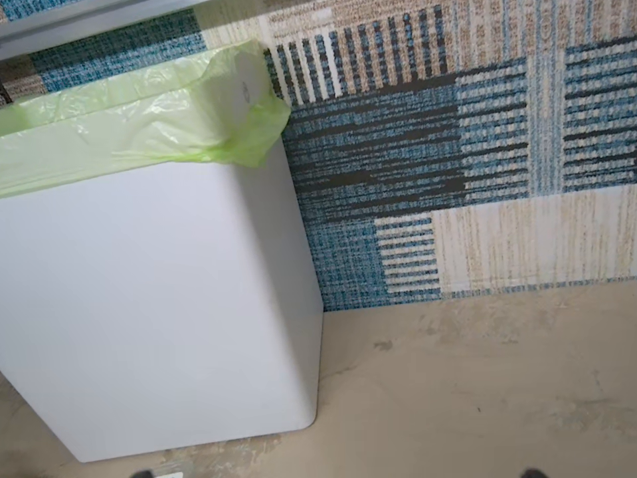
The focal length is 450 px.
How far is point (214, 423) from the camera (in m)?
0.44
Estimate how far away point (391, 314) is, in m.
0.56
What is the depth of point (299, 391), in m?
0.42
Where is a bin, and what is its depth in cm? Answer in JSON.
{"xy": [95, 219], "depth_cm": 32.2}
